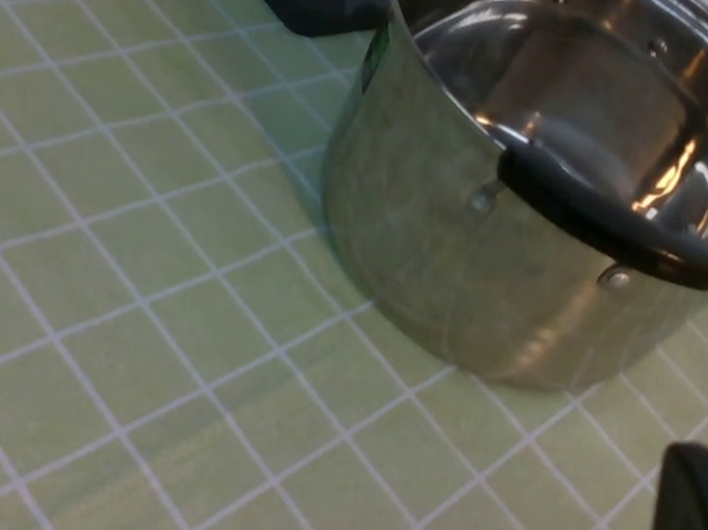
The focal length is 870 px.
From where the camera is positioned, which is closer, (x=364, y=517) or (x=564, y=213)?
(x=564, y=213)

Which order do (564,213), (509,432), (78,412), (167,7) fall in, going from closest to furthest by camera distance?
(564,213) < (78,412) < (509,432) < (167,7)

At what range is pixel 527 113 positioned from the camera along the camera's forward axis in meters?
0.53

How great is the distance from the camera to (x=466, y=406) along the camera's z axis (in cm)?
41.4

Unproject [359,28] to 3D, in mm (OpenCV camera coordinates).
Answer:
(4, -155, 575)

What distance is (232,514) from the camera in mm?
340

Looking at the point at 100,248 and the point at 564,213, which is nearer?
the point at 564,213

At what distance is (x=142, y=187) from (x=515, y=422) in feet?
0.70

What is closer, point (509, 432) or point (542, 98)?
point (509, 432)

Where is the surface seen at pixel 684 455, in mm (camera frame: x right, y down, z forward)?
(41, 24, 109)

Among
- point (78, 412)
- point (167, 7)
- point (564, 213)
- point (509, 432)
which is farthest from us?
point (167, 7)

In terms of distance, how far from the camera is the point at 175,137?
1.482 ft

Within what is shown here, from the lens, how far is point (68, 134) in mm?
426

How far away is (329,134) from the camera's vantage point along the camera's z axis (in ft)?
1.64

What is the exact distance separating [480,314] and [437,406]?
52 mm

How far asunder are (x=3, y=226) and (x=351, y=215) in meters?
0.15

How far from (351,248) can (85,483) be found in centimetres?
16.7

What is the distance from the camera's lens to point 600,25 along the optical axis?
499mm

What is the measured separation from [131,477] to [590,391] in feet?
0.78

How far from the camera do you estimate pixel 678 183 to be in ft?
1.61

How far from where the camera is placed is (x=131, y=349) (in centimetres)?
36.8

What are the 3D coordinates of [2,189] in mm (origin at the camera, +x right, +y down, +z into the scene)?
(-155, -33, 393)

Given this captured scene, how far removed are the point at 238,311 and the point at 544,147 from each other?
0.779ft
